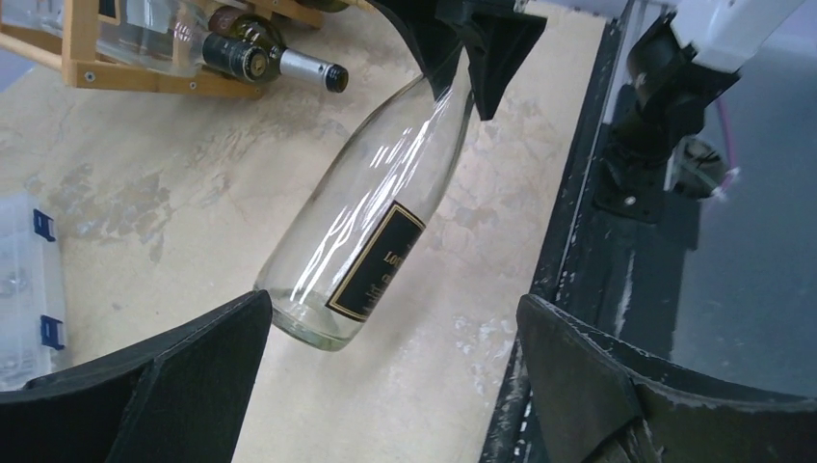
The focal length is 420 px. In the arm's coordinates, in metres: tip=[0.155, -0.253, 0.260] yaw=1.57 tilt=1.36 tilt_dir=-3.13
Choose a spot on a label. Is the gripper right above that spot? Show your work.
Label: pixel (355, 296)
Where the gripper would land: (408, 403)
Error right in the image ≈ -0.031 m
Error up in the image ≈ 0.046 m
Image right, in the arm's axes = (cos(yaw), sin(yaw)) = (cos(1.57), sin(1.57)) = (0.001, 1.000)
Image up, in the arm's axes = (-sin(yaw), cos(yaw)) = (-1.000, 0.001)
Move = error right * image right + error up * image up = -0.031 * (0.001, 1.000) + 0.046 * (-1.000, 0.001) = (-0.046, -0.031) m
New position = tip + move = (0.155, -0.253) + (-0.046, -0.031) = (0.109, -0.284) m
Distance to move = sqrt((-0.046)^2 + (-0.031)^2) = 0.055 m
Lined up (within 0.02 m)? 0.055 >= 0.02, so no
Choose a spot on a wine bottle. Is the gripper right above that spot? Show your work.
Wine bottle: pixel (332, 264)
Where the gripper would land: (408, 403)
Error right in the image ≈ -0.046 m
Error up in the image ≈ 0.062 m
Image right, in the arm's axes = (cos(yaw), sin(yaw)) = (cos(1.57), sin(1.57)) = (0.001, 1.000)
Image up, in the arm's axes = (-sin(yaw), cos(yaw)) = (-1.000, 0.001)
Move = error right * image right + error up * image up = -0.046 * (0.001, 1.000) + 0.062 * (-1.000, 0.001) = (-0.062, -0.046) m
New position = tip + move = (0.155, -0.253) + (-0.062, -0.046) = (0.093, -0.299) m
Distance to move = sqrt((-0.062)^2 + (-0.046)^2) = 0.077 m
Lined up (within 0.02 m)? 0.077 >= 0.02, so no
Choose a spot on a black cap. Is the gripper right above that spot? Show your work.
Black cap: pixel (335, 74)
Where the gripper would land: (408, 403)
Error right in the image ≈ -0.076 m
Error up in the image ≈ 0.300 m
Image right, in the arm's axes = (cos(yaw), sin(yaw)) = (cos(1.57), sin(1.57)) = (0.001, 1.000)
Image up, in the arm's axes = (-sin(yaw), cos(yaw)) = (-1.000, 0.001)
Move = error right * image right + error up * image up = -0.076 * (0.001, 1.000) + 0.300 * (-1.000, 0.001) = (-0.300, -0.076) m
New position = tip + move = (0.155, -0.253) + (-0.300, -0.076) = (-0.145, -0.329) m
Distance to move = sqrt((-0.300)^2 + (-0.076)^2) = 0.309 m
Lined up (within 0.02 m)? 0.309 >= 0.02, so no
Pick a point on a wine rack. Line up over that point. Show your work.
Wine rack: pixel (89, 69)
Where the gripper would land: (408, 403)
Error right in the image ≈ -0.254 m
Error up in the image ≈ 0.222 m
Image right, in the arm's axes = (cos(yaw), sin(yaw)) = (cos(1.57), sin(1.57)) = (0.001, 1.000)
Image up, in the arm's axes = (-sin(yaw), cos(yaw)) = (-1.000, 0.001)
Move = error right * image right + error up * image up = -0.254 * (0.001, 1.000) + 0.222 * (-1.000, 0.001) = (-0.222, -0.254) m
New position = tip + move = (0.155, -0.253) + (-0.222, -0.254) = (-0.067, -0.507) m
Distance to move = sqrt((-0.222)^2 + (-0.254)^2) = 0.337 m
Lined up before moving (within 0.02 m)? 0.337 >= 0.02, so no
